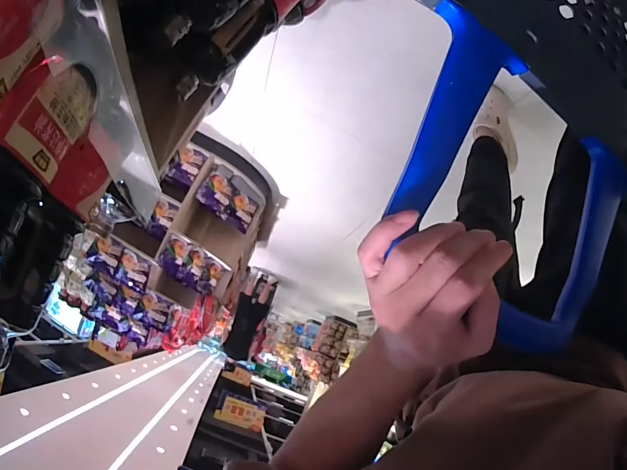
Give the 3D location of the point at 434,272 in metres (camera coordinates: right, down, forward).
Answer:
(0.074, 0.024, 0.241)

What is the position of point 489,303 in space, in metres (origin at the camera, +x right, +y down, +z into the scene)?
(0.121, 0.049, 0.259)

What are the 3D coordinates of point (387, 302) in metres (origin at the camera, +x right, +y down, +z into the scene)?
(0.048, 0.045, 0.260)

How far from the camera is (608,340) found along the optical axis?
38.1cm

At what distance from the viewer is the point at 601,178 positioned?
1.098ft

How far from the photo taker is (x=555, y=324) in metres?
0.312

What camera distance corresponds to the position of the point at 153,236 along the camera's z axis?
274.4 centimetres

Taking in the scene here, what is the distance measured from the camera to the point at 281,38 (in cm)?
145.4

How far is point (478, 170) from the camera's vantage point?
950mm

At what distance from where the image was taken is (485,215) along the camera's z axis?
0.777 m

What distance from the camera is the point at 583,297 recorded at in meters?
0.315

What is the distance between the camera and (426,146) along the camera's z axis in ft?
0.905
